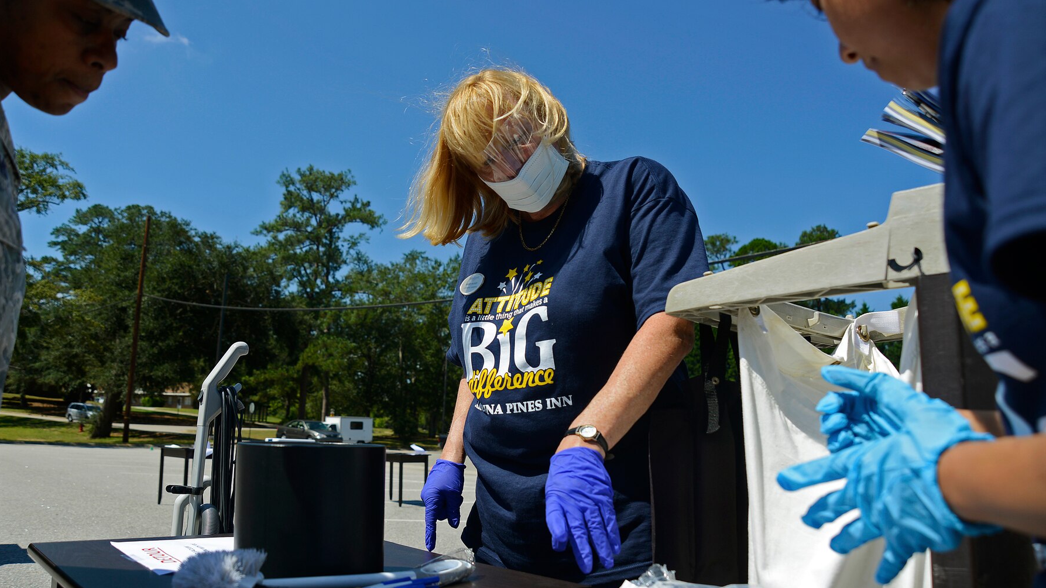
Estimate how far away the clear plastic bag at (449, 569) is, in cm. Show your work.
Edges: (417, 573), (473, 555)
True size: about 10.8 cm
Size in pixels = sqrt((473 - 417)^2 + (573 - 555)^2) = 59 px
Focal length: about 690 px
Depth = focal length * true size / size in pixels = 690 * 10.8 / 59 = 126.3 cm
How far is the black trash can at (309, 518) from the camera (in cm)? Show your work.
Edges: (234, 510), (384, 510)
True size: about 23.3 cm
Size in pixels = 384 - 234 = 150 px
Depth = focal length * true size / size in pixels = 690 * 23.3 / 150 = 107.2 cm
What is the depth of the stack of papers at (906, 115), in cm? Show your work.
Edges: (862, 137), (945, 137)
True size: about 17.2 cm
Size in pixels = 945 - 862 = 83 px
Depth = focal length * true size / size in pixels = 690 * 17.2 / 83 = 143.0 cm
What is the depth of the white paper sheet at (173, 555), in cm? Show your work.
Edges: (112, 545), (234, 540)
True size: about 26.0 cm
Size in pixels = sqrt((234 - 112)^2 + (545 - 540)^2) = 122 px
Depth = focal length * true size / size in pixels = 690 * 26.0 / 122 = 147.0 cm
